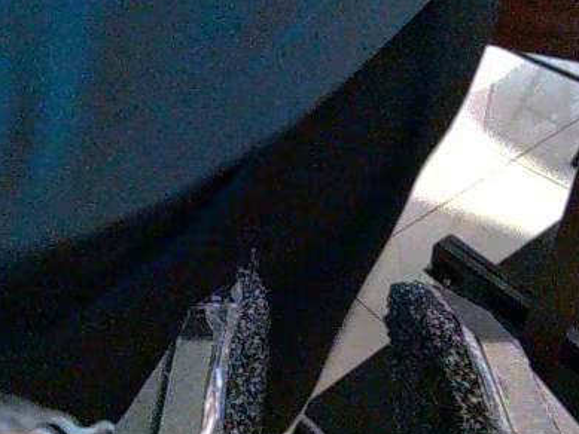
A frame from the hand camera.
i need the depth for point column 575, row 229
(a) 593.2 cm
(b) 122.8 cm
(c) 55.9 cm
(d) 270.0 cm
c

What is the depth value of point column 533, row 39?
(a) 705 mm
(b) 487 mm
b

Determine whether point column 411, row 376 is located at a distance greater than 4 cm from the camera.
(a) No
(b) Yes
b

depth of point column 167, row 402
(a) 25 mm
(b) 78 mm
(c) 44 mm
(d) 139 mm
b

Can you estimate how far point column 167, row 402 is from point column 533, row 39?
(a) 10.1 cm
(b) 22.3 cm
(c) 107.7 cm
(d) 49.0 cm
d

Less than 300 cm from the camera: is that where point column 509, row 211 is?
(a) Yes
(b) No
a

